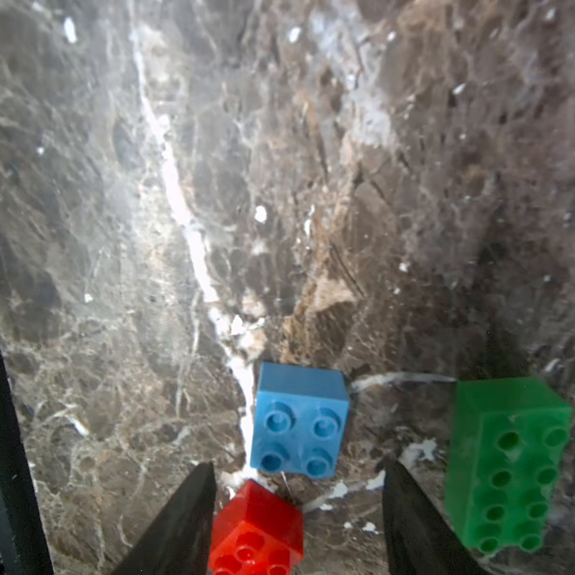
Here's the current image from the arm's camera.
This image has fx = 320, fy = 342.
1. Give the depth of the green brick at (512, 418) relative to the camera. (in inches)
Roughly 4.4 inches.
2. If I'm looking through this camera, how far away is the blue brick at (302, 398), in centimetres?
Approximately 11.1 centimetres.
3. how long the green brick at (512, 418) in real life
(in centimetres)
Approximately 6.6 centimetres.
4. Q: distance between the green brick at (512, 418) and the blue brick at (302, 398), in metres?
It's about 0.073 metres.
